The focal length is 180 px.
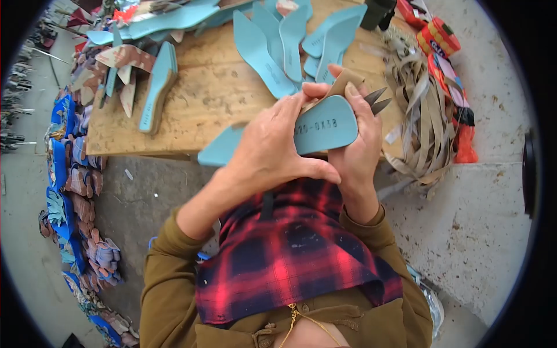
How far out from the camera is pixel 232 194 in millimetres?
196

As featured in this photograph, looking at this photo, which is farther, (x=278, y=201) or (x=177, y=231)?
(x=278, y=201)

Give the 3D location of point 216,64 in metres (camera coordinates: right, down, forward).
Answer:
(-0.124, -0.288, 0.395)

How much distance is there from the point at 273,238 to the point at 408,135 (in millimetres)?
435

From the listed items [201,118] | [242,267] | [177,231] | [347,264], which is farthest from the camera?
[201,118]

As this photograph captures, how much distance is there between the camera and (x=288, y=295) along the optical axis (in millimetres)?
152

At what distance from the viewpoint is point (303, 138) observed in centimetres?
21.0

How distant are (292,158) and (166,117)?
0.386 meters

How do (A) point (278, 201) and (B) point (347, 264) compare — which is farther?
(A) point (278, 201)

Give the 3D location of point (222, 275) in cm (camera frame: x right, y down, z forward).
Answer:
(-5.1, 12.6, 19.0)

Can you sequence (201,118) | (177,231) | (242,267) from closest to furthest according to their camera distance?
(242,267), (177,231), (201,118)

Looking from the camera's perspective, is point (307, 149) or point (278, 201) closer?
point (307, 149)

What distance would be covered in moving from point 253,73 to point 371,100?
0.328 m

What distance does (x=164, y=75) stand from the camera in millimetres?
359

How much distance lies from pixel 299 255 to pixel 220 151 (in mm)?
197

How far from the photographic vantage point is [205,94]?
399 millimetres

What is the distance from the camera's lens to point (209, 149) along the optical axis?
289 mm

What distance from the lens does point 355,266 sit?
0.504 feet

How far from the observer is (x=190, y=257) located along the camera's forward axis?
0.239 meters

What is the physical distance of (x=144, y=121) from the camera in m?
0.377

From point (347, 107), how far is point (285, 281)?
0.192 meters

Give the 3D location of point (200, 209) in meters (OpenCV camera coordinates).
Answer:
(-0.079, 0.045, 0.208)

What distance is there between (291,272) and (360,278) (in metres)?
0.077
